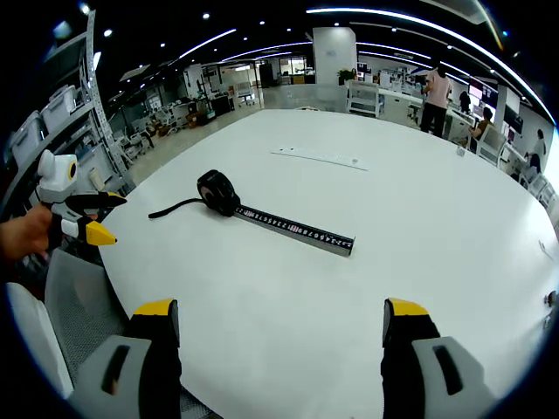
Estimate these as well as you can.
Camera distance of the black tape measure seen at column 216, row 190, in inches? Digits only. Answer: 12.9
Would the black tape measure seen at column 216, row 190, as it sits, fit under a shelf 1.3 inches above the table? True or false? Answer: false
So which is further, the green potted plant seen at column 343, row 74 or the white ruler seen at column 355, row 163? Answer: green potted plant
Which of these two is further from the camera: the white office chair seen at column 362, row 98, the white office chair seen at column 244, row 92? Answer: white office chair seen at column 244, row 92
